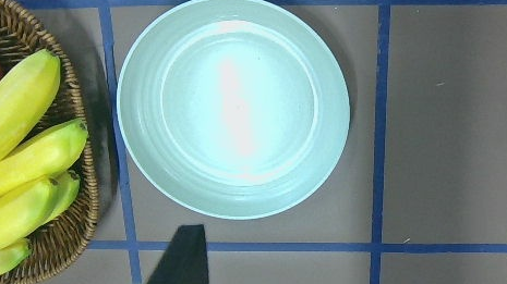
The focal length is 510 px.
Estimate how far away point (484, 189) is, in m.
0.474
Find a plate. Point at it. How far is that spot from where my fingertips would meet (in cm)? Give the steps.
Where the fingertips would meet: pixel (359, 234), depth ≈ 15.9 cm
Plate: pixel (234, 107), depth ≈ 44.7 cm
Forward = object depth - fingertip depth = 44.7 - 15.9 = 28.8 cm
Right of the fingertips ≈ -8.8 cm
Down from the fingertips ≈ -4.2 cm
Total distance = √(forward² + right² + down²) = √(28.8² + (-8.8)² + (-4.2)²) = 30.4 cm
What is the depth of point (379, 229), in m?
0.488
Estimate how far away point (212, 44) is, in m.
0.430
